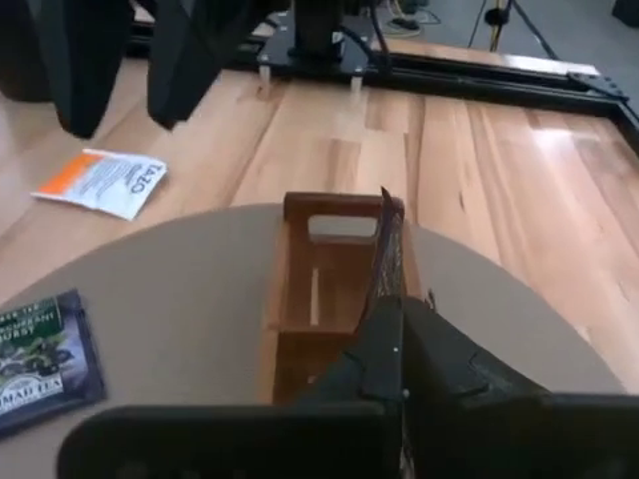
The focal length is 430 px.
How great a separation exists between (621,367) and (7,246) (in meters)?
0.39

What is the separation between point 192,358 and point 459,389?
0.20 metres

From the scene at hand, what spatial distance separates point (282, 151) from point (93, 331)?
0.22 m

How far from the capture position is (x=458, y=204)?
353mm

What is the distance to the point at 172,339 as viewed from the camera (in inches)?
9.78

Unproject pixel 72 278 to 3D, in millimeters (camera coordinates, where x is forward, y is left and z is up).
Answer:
(280, 152, -24)

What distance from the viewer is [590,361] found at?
243mm

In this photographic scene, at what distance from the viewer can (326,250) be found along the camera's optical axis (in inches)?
10.36

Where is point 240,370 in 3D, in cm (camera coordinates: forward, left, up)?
(23.5, 4.2, -7.0)

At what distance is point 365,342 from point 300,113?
0.41 m

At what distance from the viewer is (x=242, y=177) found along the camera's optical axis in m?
0.37

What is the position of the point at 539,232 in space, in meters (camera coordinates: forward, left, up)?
(0.331, -0.176, 0.006)

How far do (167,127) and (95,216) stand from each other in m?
0.21

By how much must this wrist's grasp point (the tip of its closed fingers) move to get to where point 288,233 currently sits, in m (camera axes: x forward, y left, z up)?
(0.137, 0.037, 0.022)

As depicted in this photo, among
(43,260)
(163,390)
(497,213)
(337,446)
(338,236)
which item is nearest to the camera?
(337,446)

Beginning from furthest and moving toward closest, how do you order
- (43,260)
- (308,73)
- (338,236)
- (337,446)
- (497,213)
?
1. (308,73)
2. (497,213)
3. (43,260)
4. (338,236)
5. (337,446)

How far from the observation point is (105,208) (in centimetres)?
32.6

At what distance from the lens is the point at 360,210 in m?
0.25

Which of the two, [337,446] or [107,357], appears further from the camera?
[107,357]

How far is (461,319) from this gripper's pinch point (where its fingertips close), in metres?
0.17

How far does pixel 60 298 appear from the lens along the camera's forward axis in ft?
0.87

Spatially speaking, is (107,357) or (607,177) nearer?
(107,357)

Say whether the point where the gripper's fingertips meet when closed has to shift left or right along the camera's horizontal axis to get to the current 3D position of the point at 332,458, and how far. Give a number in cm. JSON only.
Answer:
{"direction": "left", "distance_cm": 1.9}

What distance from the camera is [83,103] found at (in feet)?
0.49

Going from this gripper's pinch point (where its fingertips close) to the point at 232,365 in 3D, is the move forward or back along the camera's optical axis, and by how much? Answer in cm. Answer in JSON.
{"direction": "forward", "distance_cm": 13.0}

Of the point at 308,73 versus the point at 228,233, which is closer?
the point at 228,233

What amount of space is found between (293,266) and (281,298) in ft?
0.13
